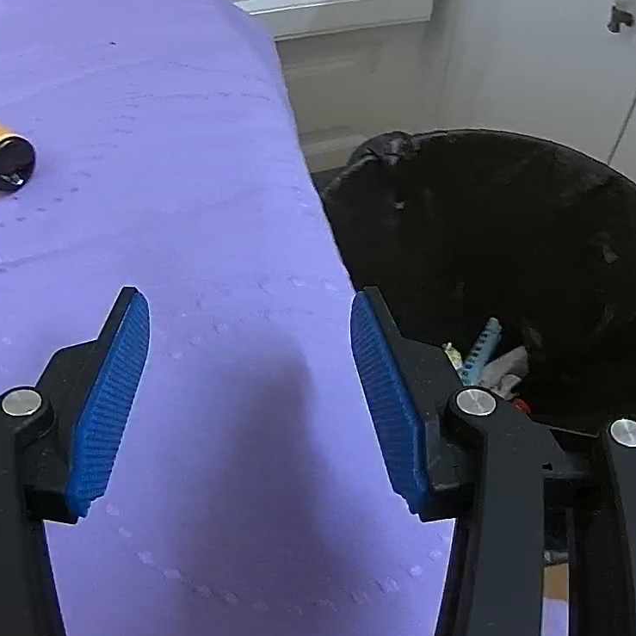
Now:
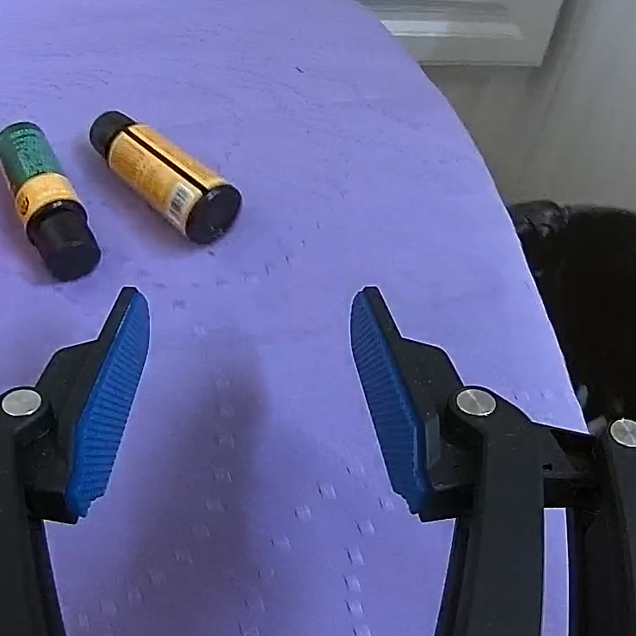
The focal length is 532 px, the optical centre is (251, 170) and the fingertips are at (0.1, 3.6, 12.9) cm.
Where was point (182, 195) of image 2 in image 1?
out of view
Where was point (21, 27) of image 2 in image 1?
out of view
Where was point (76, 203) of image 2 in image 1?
out of view
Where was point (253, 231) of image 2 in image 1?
[50, 176]
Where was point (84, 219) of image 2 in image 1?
out of view
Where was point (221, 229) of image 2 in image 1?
[19, 176]
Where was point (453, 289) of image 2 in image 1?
[214, 199]
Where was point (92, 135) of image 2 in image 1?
out of view
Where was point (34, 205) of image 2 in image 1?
out of view
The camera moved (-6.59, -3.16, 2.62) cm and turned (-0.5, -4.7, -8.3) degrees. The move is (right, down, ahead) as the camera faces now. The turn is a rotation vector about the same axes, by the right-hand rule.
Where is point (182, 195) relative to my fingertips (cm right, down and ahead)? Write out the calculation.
Match in image 1: out of view, so can't triangulate
Depth by eye ≈ 17.3 cm
Right of the camera = (x − centre x) × depth / focal length = (182 − 251) × 17.3 / 532 = -2.2 cm
Down from the camera = (y − centre y) × depth / focal length = (195 − 170) × 17.3 / 532 = 0.8 cm
Offset = (right, down, depth) − fingertips = (-2.2, 0.8, 17.3) − (0.1, 3.6, 12.9) = (-2.3, -2.8, 4.4) cm
Is that point where the fingertips would close? no
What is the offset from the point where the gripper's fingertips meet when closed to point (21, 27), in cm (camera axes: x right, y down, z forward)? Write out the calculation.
Match in image 1: out of view, so can't triangulate
Depth by eye ≈ 30.3 cm
Right of the camera ≈ -14.5 cm
Down from the camera ≈ -9.0 cm
Offset = (right, down, depth) − fingertips = (-14.5, -9.0, 30.3) − (0.1, 3.6, 12.9) = (-14.6, -12.6, 17.4) cm
Is that point where the fingertips would close? no
